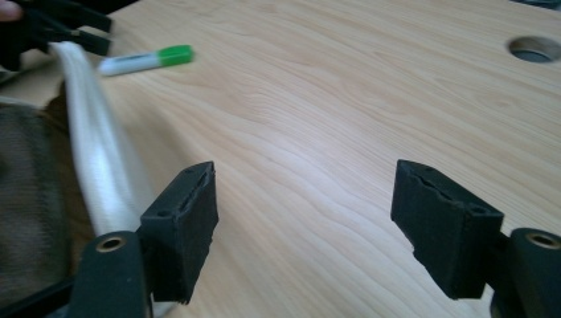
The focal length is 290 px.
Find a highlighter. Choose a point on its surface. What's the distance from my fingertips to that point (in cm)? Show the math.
Where the fingertips would meet: at (302, 175), depth ≈ 11.2 cm
Highlighter: at (173, 56), depth ≈ 35.8 cm
Ahead = object depth - fingertip depth = 35.8 - 11.2 = 24.6 cm
Right of the fingertips ≈ -14.1 cm
Down from the fingertips ≈ -13.4 cm
Distance = sqrt(ahead^2 + right^2 + down^2) = sqrt(24.6^2 + (-14.1)^2 + (-13.4)^2) = 31.4 cm
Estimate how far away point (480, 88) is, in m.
0.271
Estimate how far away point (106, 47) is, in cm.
38.1
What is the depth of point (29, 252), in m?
0.158
